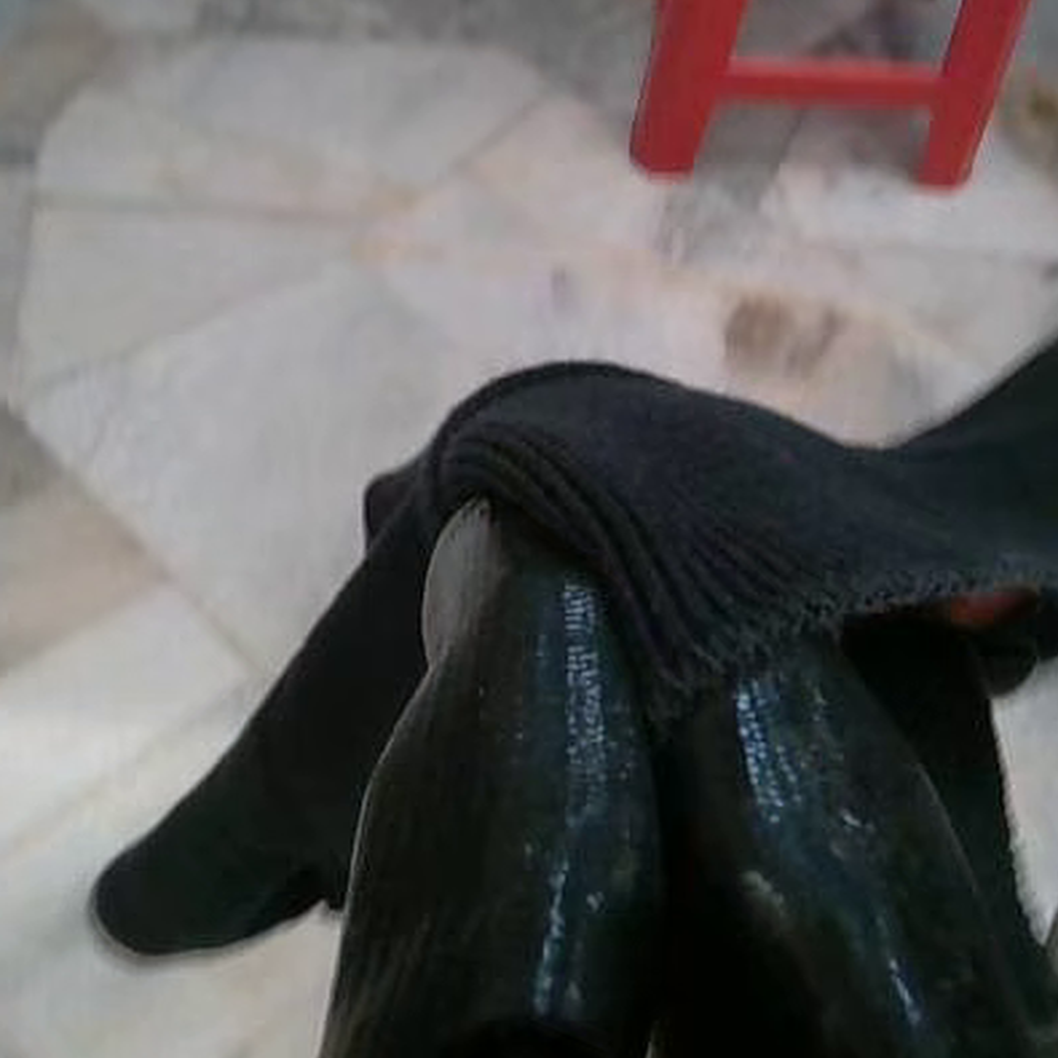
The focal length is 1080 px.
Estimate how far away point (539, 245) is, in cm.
101.2
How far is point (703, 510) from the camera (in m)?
0.070
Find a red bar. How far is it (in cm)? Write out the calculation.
Position in the image: (839, 81)
Edges: (724, 79), (936, 84)
Size in the image = √((936 - 724)² + (84 - 79)²) = 212 px
Real size ≈ 19.9 cm
Distance from the camera = focal length · real size / size in the image = 1080 · 19.9 / 212 = 101.4 cm
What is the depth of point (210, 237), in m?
0.998
